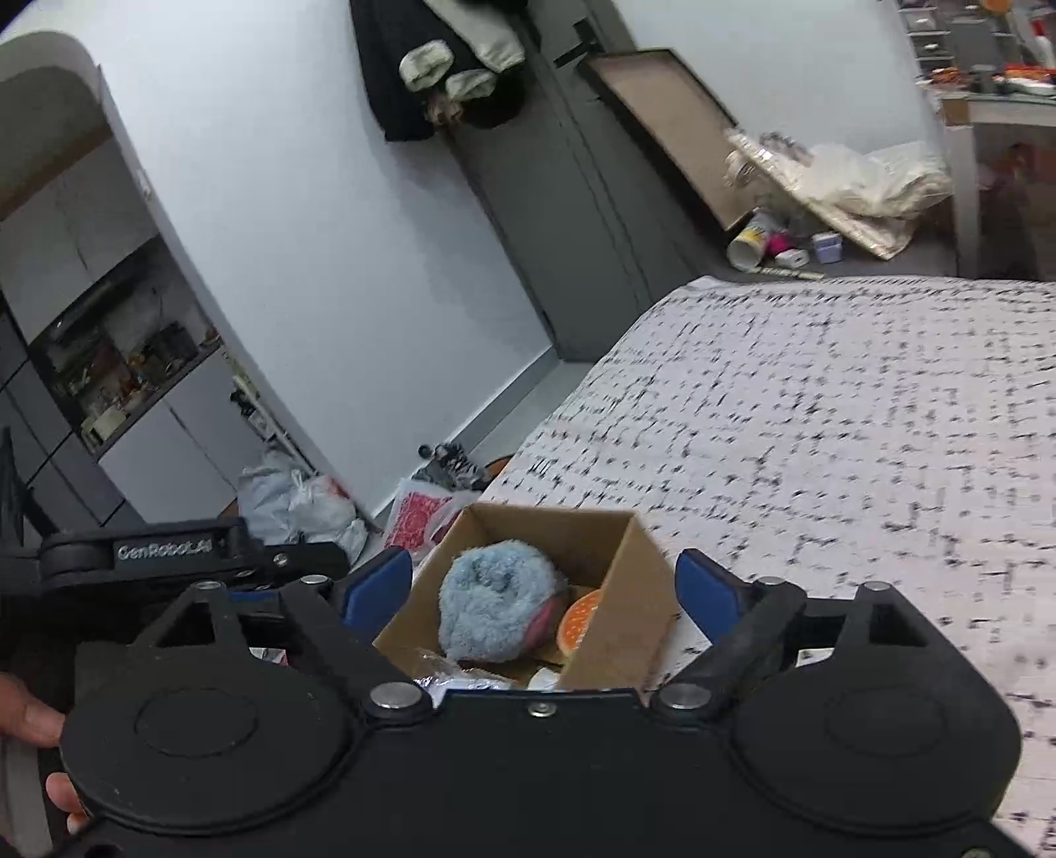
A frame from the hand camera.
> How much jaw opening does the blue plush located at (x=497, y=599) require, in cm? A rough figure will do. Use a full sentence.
To fit around the blue plush located at (x=497, y=599), the fingers should spread 9 centimetres.
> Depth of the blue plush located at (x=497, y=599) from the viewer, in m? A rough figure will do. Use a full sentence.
The camera is separated from the blue plush located at (x=497, y=599) by 0.32 metres.
